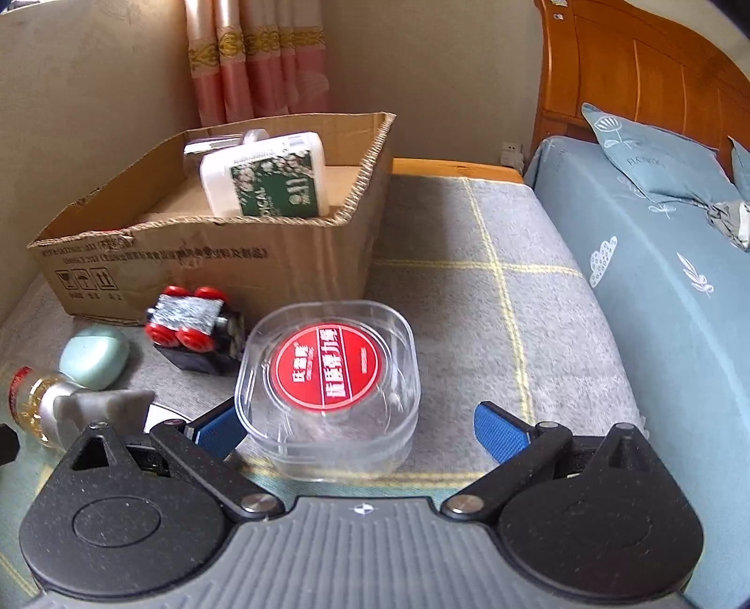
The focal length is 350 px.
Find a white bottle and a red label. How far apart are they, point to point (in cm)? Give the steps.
White bottle: at (277, 176), depth: about 21.3 cm
Red label: at (326, 367), depth: about 12.1 cm
Offset in the image plane: about 12.0 cm
Depth offset = 21.3 - 12.1 = 9.2 cm
Straight-line distance = sqrt(offset in the image plane^2 + depth offset^2) = sqrt(12.0^2 + 9.2^2) = 15.1 cm
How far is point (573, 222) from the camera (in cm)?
75.5
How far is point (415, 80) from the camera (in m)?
1.009
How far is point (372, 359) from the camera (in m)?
0.124
